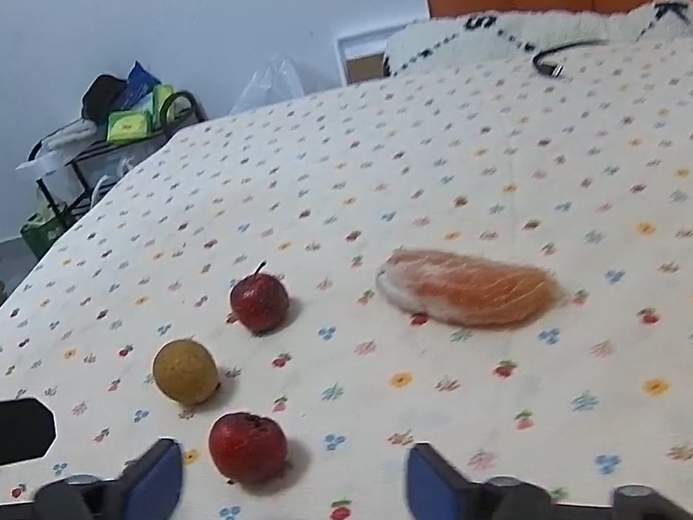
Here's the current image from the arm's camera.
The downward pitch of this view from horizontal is 31°.
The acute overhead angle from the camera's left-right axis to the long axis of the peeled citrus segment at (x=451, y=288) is 24°.
